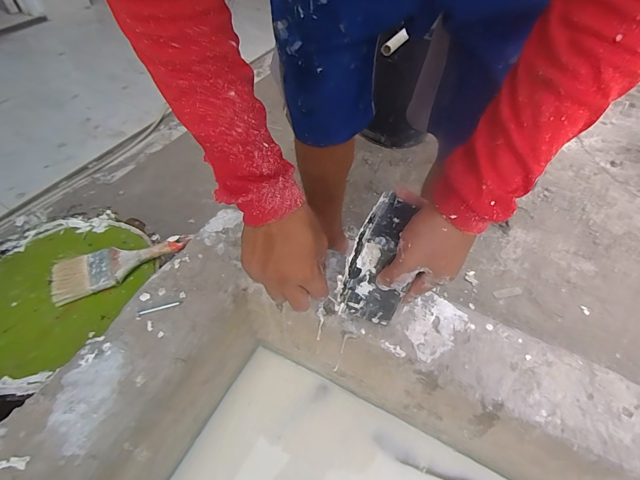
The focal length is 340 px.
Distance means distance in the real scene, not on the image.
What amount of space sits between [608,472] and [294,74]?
1.948ft

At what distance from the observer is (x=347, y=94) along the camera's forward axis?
20.31 inches

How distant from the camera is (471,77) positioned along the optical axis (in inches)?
17.12

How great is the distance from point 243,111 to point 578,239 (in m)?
0.998

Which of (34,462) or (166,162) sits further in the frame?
(166,162)

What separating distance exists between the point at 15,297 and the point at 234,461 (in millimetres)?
402

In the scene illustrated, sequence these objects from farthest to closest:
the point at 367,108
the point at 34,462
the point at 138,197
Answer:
the point at 138,197, the point at 367,108, the point at 34,462

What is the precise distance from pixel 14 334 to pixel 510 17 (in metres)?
0.726

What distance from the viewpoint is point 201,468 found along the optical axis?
0.503m

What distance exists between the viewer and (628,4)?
0.652 feet

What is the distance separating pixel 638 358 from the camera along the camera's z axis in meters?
0.720

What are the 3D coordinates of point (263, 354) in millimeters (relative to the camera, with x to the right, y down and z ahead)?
(-101, 203, 612)

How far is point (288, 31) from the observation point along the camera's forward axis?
0.457 meters

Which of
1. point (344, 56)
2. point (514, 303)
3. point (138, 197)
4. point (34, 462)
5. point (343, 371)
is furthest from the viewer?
point (138, 197)

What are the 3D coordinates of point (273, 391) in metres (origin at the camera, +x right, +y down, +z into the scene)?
(-0.078, 0.254, 0.578)

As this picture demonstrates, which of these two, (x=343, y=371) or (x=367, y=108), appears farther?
(x=367, y=108)

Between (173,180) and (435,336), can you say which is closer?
(435,336)

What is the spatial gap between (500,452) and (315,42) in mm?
583

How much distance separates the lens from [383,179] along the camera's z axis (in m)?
1.025

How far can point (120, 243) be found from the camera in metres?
0.577

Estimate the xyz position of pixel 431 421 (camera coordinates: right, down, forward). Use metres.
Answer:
(0.160, 0.261, 0.495)

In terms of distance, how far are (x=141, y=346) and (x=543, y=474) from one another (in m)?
0.519

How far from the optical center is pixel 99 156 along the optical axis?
1012mm
